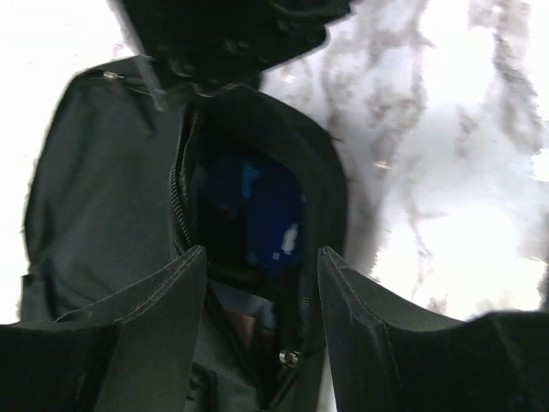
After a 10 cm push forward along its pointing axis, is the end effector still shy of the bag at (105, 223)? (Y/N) N.
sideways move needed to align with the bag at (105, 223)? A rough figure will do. From here, 0.13 m left.
